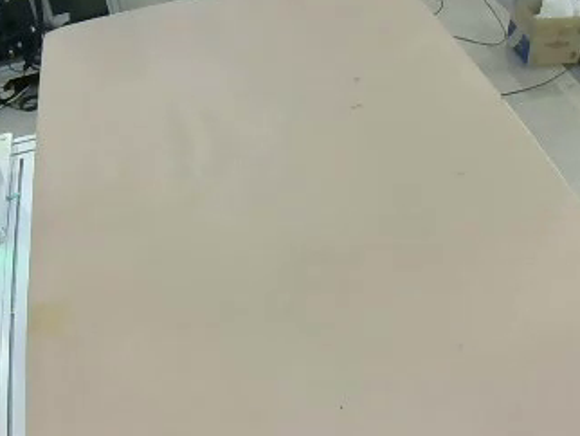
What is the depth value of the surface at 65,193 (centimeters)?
It's 72.7 centimeters away.

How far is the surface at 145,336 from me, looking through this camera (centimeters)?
It's about 58.5 centimeters away.

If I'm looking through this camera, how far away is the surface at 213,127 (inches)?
About 31.1 inches.

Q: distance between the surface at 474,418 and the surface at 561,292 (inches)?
I get 6.6 inches.

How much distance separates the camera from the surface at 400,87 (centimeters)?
83.0 centimeters, roughly.

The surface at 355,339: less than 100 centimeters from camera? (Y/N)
Y

